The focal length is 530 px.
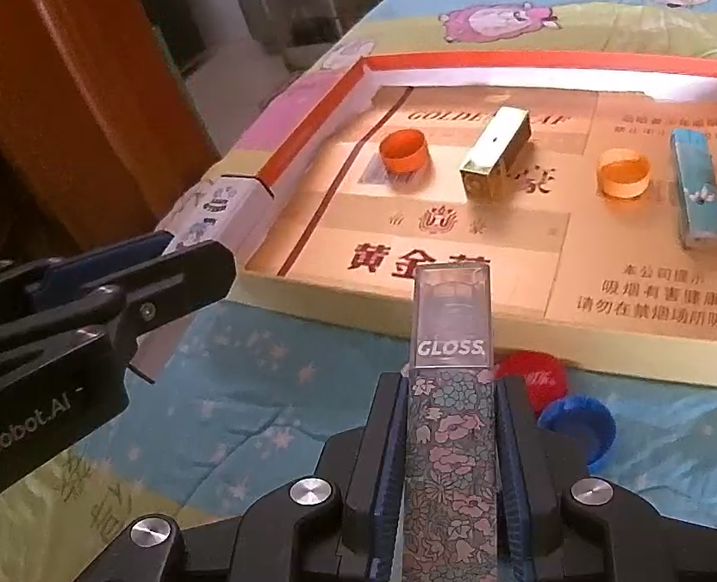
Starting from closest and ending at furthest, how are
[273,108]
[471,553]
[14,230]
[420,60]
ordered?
[471,553] < [14,230] < [420,60] < [273,108]

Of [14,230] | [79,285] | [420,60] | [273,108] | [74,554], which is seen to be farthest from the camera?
[273,108]

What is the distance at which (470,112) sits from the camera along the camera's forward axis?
1.151 ft

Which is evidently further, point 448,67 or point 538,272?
point 448,67

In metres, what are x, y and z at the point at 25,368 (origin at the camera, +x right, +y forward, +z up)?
(-0.066, 0.089, -0.016)

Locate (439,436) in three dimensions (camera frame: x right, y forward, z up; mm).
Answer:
(16, 110, -31)

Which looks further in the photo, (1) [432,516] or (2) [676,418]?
(2) [676,418]

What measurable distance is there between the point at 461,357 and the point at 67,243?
0.315 m

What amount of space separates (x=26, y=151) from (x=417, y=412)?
31.4 centimetres

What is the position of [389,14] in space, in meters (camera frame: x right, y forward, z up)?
(0.027, 0.556, 0.318)

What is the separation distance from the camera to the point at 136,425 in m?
0.264

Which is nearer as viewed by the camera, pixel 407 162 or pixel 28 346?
pixel 28 346

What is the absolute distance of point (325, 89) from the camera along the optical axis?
44.6cm

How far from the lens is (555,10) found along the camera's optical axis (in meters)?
0.446

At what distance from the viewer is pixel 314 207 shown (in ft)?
1.088

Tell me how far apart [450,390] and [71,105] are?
324 millimetres

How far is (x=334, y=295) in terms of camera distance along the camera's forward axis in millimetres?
241

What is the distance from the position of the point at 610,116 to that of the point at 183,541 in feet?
1.092

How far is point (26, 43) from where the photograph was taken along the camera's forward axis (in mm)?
266

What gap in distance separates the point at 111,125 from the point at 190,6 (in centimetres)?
276.0

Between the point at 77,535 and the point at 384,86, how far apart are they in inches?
15.06

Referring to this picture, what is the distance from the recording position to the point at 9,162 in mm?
291

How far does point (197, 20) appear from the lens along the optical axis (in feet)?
8.778
